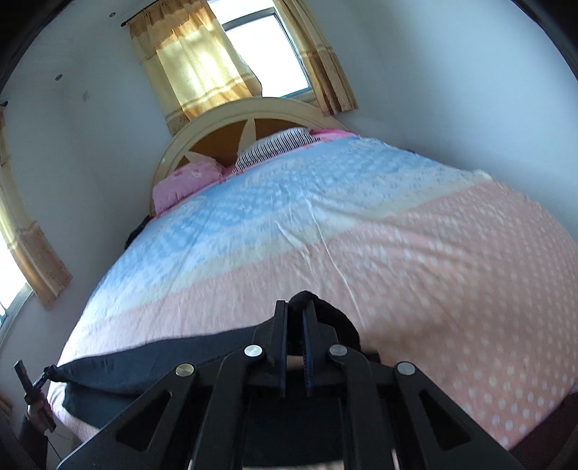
the surface at (278,77) z-depth = 4.8 ft.
range to the surface at (410,197) = 1.4 ft.
distance camera to the surface at (279,98) = 4.8 ft.
range to the surface at (282,111) = 5.0 ft.
